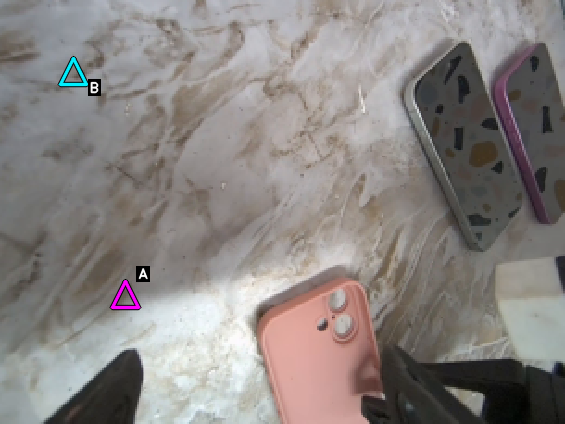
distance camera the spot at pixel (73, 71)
4.6 inches
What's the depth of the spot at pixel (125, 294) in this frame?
5.1 inches
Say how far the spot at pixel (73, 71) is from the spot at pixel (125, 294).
4.0 inches
